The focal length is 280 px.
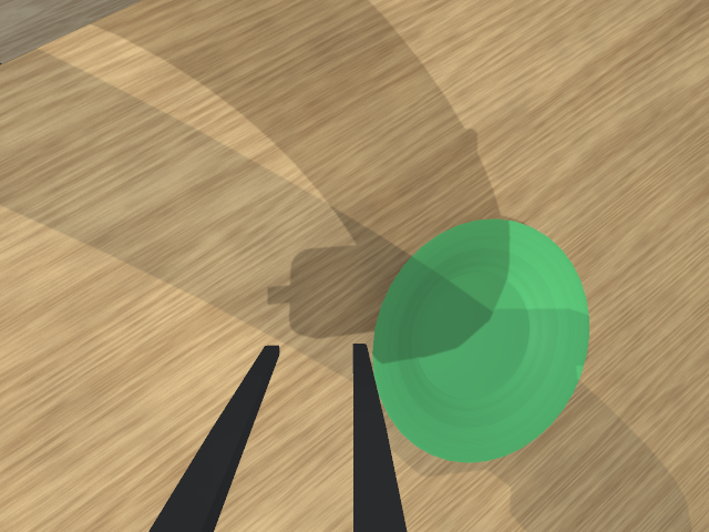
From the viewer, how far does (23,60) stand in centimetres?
13.9

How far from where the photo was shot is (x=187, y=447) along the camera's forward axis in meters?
0.168

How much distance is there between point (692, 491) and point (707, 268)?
0.717ft

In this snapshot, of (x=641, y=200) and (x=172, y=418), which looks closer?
(x=172, y=418)

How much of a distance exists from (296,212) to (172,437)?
0.154m

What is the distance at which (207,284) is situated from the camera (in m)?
0.165

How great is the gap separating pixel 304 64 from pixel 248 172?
73 mm

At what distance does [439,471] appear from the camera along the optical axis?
0.683 feet

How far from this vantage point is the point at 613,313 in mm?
235

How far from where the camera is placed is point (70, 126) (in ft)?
0.477

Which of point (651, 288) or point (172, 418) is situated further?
point (651, 288)

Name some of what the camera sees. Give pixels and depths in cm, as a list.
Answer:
- plate (481, 340): 20.4 cm

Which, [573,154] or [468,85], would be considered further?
[573,154]

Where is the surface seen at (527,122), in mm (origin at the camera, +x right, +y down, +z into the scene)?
(127, -105, 205)

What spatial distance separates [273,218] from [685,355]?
0.382 meters

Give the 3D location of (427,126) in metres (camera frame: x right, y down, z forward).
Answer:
(0.049, -0.094, 0.188)

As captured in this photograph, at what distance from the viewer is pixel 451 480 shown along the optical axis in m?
0.211

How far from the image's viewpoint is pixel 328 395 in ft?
0.608
